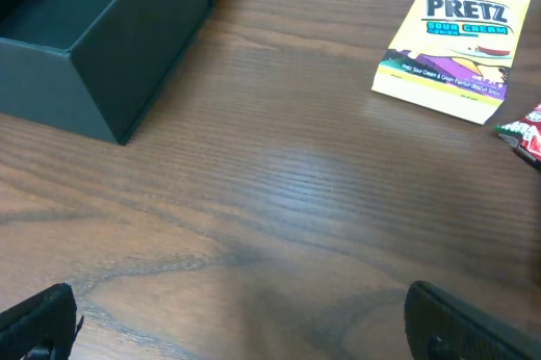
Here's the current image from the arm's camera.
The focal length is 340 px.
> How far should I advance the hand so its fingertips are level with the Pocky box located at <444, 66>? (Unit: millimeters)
~168 mm
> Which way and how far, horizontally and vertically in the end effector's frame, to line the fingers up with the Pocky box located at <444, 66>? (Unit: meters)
Right 0.140 m, up 0.051 m
